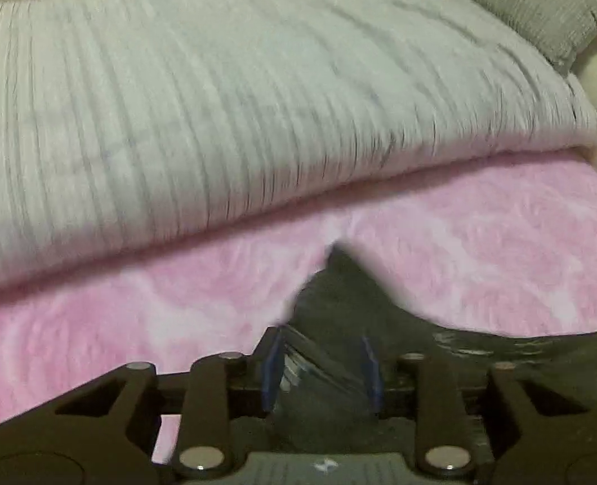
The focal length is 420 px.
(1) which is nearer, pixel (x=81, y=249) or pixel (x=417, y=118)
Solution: Pixel (x=81, y=249) is nearer.
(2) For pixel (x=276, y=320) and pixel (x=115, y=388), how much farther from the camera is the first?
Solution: Close to 9 inches.
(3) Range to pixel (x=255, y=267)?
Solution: About 14 inches from the camera.
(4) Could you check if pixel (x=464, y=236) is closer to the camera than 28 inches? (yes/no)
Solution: yes
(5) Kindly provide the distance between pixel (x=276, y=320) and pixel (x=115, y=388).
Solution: I'd say 9 inches.
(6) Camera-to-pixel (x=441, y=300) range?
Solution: Looks like 14 inches.
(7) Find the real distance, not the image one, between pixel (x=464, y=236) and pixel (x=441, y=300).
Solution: About 3 inches.
